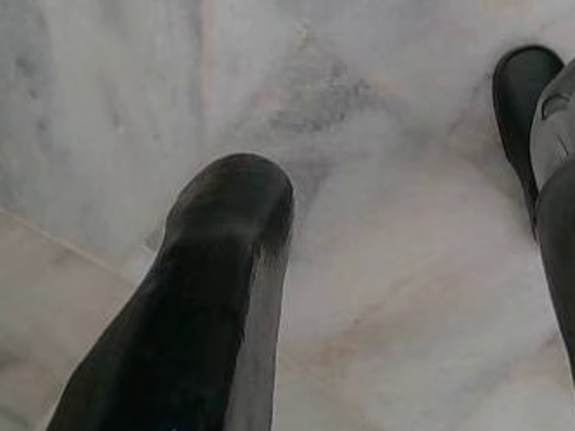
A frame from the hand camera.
The point at column 421, row 430 is how far from the camera, in inches? Reply in plain English. -> From the lens, the point at column 421, row 430 is about 26.5 inches away.
Depth check: is the point at column 468, row 421 in front of the point at column 492, row 132 from the camera's point of view? Answer yes or no. -> No.
The point at column 386, row 313 closer than 10 inches to the lens? Answer yes or no. -> No.
What's the distance from my viewpoint to the point at column 502, row 369, in inches? Reply in plain English. -> Measured from the camera, the point at column 502, row 369 is 25.2 inches away.
How far off is the point at column 249, row 18 from whoever took this picture, in inches? Reply in plain English. -> The depth at the point at column 249, row 18 is 22.9 inches.
Compute the depth of the point at column 428, row 391 in camera coordinates. Use inches. Reply in plain English. -> The point at column 428, row 391 is at a depth of 26.0 inches.
